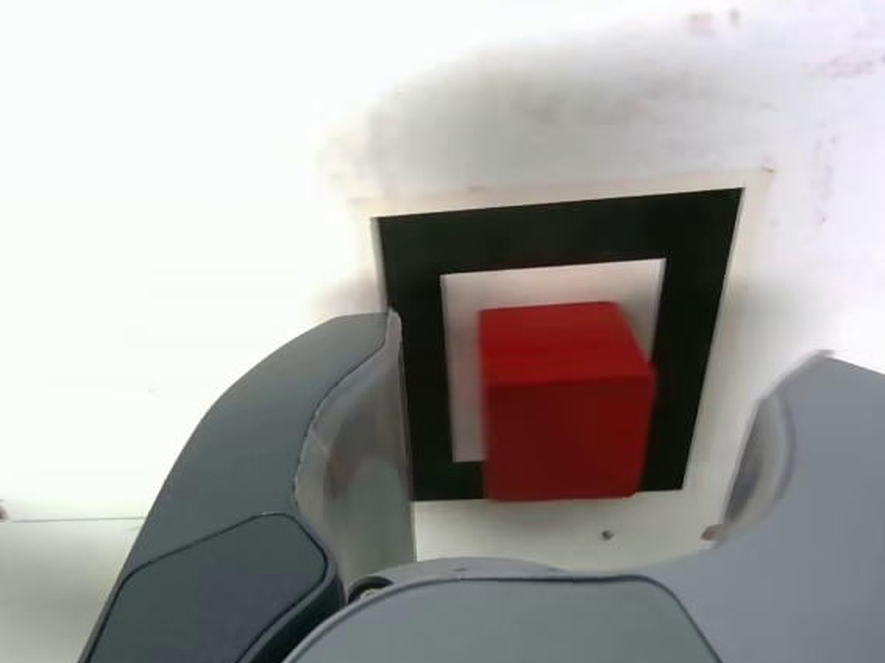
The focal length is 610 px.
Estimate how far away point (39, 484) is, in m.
0.228
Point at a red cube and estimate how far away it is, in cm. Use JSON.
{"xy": [565, 373], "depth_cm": 14.9}
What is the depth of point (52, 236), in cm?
17.4
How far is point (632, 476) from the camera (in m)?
0.163
